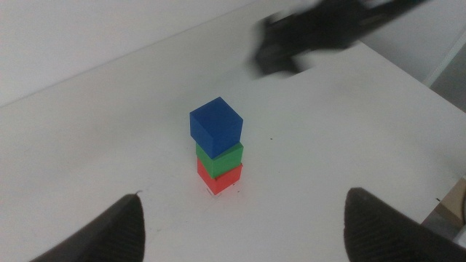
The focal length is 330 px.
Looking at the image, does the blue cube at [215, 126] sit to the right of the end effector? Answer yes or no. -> No.
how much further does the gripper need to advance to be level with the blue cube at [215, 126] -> 29.3 centimeters.
